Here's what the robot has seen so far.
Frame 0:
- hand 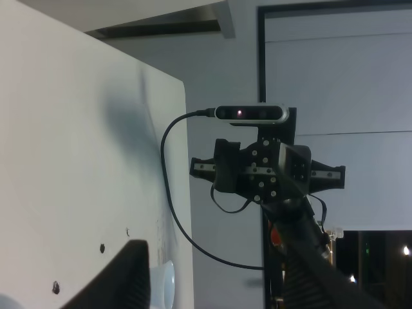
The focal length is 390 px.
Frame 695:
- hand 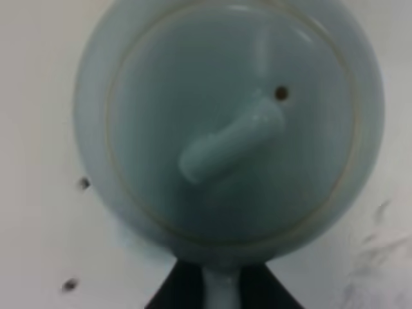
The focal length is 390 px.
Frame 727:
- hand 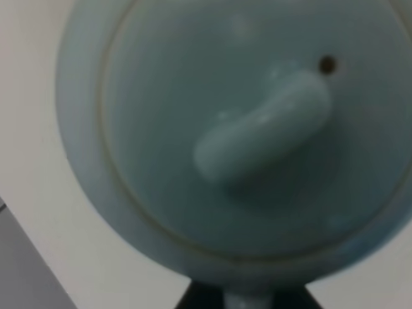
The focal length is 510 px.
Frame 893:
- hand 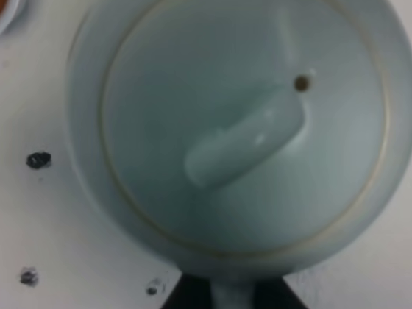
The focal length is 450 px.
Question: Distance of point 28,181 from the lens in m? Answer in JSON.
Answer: {"answer_m": 0.23}

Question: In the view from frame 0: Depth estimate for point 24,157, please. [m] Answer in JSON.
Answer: {"answer_m": 0.28}

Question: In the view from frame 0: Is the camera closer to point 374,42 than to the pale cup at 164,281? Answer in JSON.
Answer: {"answer": false}

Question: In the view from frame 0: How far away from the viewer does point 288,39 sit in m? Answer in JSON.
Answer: {"answer_m": 1.33}

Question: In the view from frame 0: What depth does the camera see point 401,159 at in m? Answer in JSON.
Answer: {"answer_m": 1.33}

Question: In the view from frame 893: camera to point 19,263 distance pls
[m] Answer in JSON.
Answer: {"answer_m": 0.24}

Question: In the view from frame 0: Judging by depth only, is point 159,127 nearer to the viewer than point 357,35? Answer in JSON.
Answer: {"answer": true}

